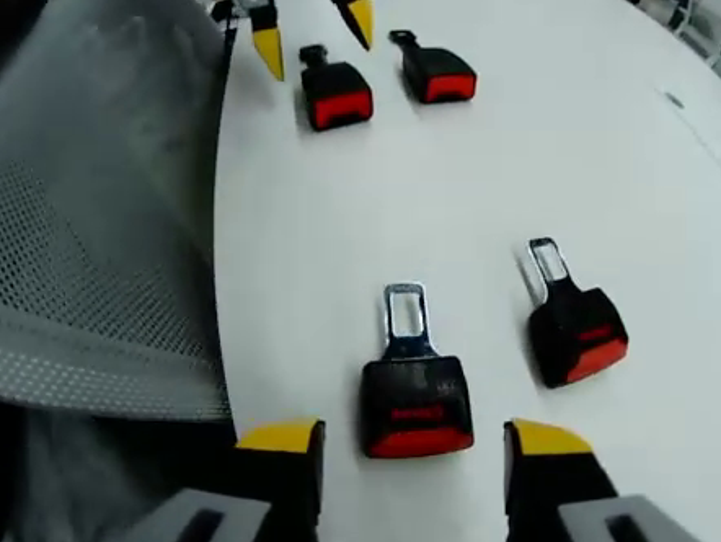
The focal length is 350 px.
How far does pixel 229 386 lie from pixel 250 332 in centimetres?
3.3

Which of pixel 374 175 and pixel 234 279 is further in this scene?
pixel 374 175

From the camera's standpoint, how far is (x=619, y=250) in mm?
201

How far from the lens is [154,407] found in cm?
13.0

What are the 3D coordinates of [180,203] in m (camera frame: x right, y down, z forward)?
(-0.137, -0.051, 0.233)

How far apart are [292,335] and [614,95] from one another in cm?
44.0

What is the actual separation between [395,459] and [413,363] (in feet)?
0.170

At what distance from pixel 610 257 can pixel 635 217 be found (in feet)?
0.192

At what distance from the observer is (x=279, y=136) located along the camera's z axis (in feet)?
0.835

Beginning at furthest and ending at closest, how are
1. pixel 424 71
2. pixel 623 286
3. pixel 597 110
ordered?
pixel 597 110 > pixel 424 71 > pixel 623 286

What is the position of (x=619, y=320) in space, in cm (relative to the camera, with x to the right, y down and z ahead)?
(14.3, 2.8, 15.2)

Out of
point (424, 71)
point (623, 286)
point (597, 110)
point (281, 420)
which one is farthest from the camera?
point (597, 110)

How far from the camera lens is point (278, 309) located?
19.1 centimetres

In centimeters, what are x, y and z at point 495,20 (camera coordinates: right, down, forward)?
(18.3, -36.5, 37.4)

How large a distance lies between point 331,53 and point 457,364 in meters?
0.331

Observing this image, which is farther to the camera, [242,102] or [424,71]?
[242,102]

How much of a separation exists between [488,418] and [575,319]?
0.229 ft

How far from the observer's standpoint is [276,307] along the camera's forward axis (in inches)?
7.52

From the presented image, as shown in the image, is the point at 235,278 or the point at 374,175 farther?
the point at 374,175

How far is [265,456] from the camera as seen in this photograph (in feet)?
0.266

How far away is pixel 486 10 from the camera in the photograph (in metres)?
0.394

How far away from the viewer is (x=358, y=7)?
22.1cm

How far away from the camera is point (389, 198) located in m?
0.223
